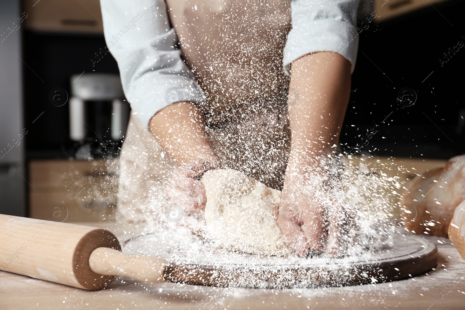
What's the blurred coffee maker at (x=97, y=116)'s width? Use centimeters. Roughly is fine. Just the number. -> 25
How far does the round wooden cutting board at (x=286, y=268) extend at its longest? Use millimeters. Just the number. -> 351
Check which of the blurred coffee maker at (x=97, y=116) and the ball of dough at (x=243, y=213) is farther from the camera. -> blurred coffee maker
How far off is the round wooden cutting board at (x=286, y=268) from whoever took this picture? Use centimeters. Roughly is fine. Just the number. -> 49
